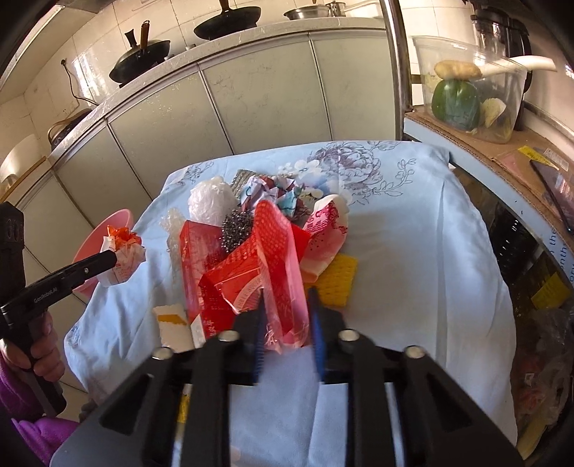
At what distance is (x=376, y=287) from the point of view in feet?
0.571

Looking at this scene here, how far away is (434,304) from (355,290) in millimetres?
70

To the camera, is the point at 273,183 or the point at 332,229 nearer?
the point at 332,229

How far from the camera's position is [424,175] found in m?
0.244

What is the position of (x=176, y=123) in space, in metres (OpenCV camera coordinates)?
(-0.397, -0.400, 0.637)

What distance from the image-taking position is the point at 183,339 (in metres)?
0.156

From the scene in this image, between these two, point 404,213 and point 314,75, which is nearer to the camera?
point 404,213

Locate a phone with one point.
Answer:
(553,187)

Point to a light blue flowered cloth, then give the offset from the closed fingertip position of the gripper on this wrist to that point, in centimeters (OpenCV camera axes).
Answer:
(413, 252), offset (11.8, -2.2, 5.7)

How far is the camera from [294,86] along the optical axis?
661 mm

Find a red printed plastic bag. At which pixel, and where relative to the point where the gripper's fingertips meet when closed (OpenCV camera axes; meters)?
(276, 259), offset (-0.008, -0.023, 0.004)

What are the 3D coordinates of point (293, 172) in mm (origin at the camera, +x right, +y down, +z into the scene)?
(8, -97, 324)

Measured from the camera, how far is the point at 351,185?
27.3 centimetres

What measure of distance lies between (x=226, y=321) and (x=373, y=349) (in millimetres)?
111

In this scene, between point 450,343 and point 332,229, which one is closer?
point 450,343

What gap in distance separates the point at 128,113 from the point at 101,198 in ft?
1.301

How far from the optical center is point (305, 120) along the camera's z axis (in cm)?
76.5

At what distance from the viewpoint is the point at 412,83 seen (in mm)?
298

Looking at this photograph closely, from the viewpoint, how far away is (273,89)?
0.654 metres

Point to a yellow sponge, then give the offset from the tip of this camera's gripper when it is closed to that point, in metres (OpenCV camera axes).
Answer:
[337, 280], offset (0.037, -0.002, 0.037)

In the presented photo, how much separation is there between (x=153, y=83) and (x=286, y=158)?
62.0 cm
